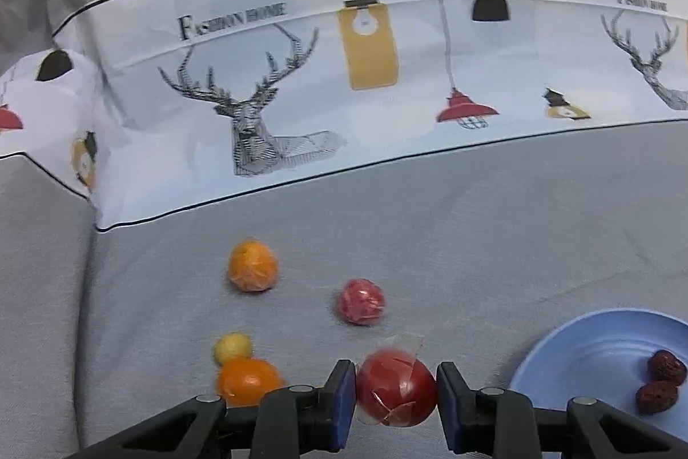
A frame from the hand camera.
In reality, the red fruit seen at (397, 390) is 31 millimeters wide.
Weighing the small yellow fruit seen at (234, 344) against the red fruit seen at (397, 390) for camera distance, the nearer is the red fruit.
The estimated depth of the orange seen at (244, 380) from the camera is 242 millimeters.
